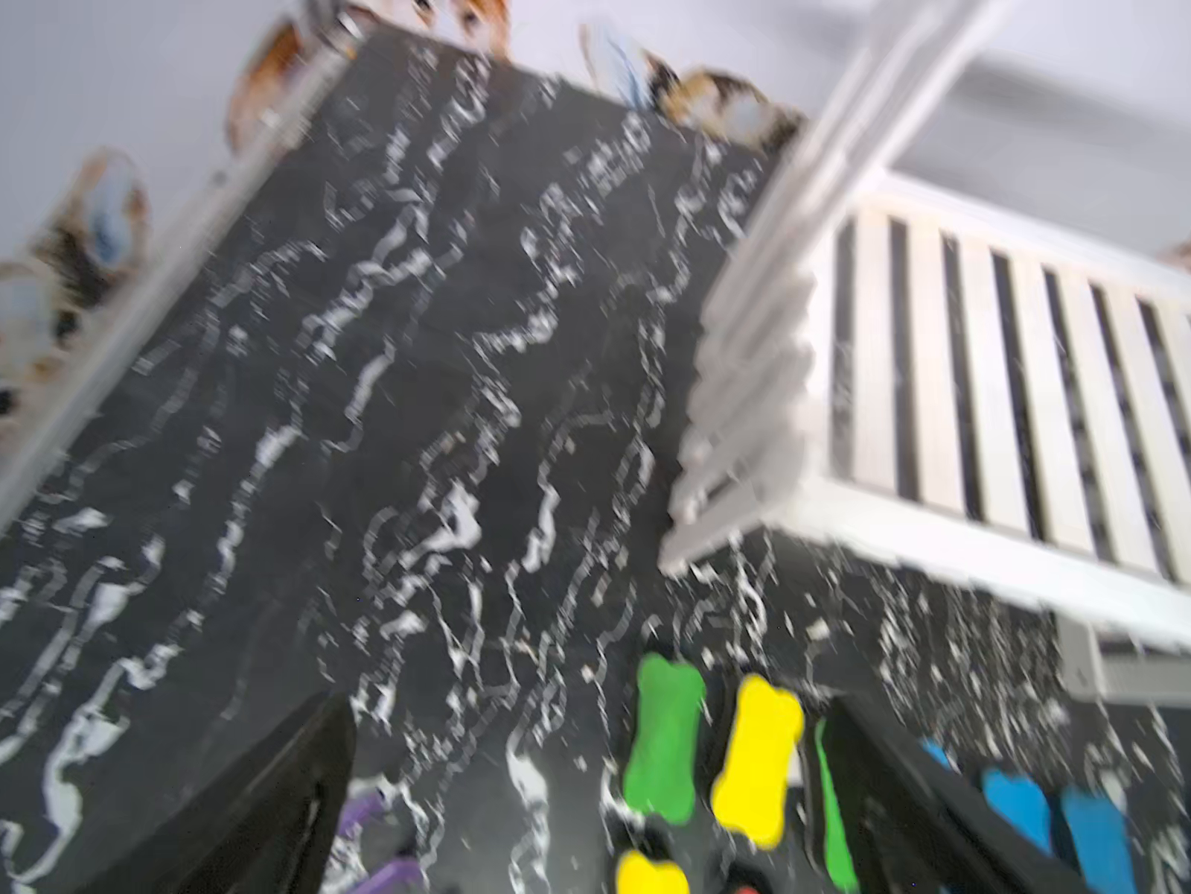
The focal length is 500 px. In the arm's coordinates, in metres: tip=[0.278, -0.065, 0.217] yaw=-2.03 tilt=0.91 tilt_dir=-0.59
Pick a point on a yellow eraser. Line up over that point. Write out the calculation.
Yellow eraser: at (749, 790)
Spot straight below the gripper: (530, 693)
Offset right in the image ~ 0.118 m
Offset up in the image ~ -0.044 m
Image right, in the arm's axes = (cos(yaw), sin(yaw)) = (cos(-2.03), sin(-2.03)) = (-0.443, -0.896)
Image up, in the arm's axes = (-sin(yaw), cos(yaw)) = (0.896, -0.443)
Move = offset right * image right + offset up * image up = 0.118 * (-0.443, -0.896) + (-0.044) * (0.896, -0.443) = (-0.092, -0.086) m
Goal = tip + move = (0.278, -0.065) + (-0.092, -0.086) = (0.186, -0.151) m
Distance to move = sqrt((-0.092)**2 + (-0.086)**2) = 0.126 m
Lined up before moving (within 0.02 m)? 0.126 >= 0.02, so no
